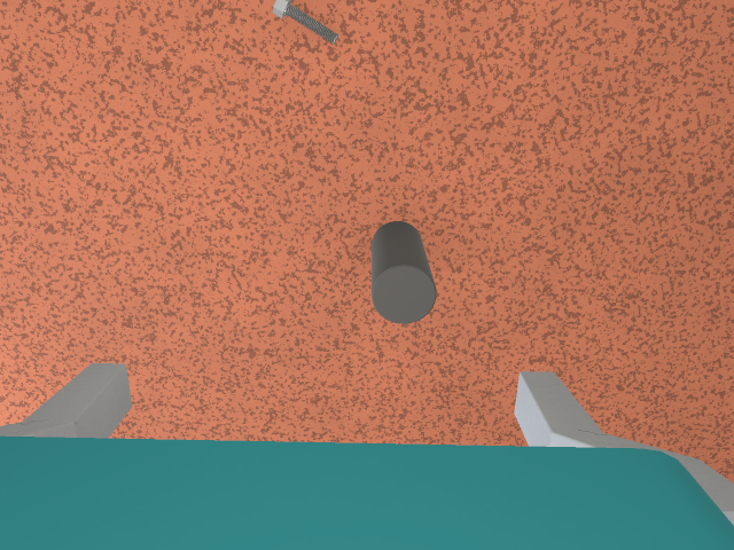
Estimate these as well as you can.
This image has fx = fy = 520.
Going 8.1cm along the direction the fingers point: short of the bolt still? Answer: yep
what correction lines the end effector up with the bolt? horizontal and vertical
Give it in centimetres. Leave out the unit. Count left and down as positive. Answer: 2.2, -10.3
Along the gripper's pointing direction, how far is the fingertip plane from the cylinder? Give it in centimetres. Leave out the unit. Answer: 11.3
What move in the gripper's own frame would carry the fingertips to the spot at pixel <360, 94>? Give it in centimetres. Leave out the unit. Use signs: + is left and down and forward. Answer: -0.7, -6.8, 18.5
Could you estimate how far the spot at pixel <437, 426> is from the fingertips of the gripper? Give it in centimetres. Leave out the unit. Answer: 25.1
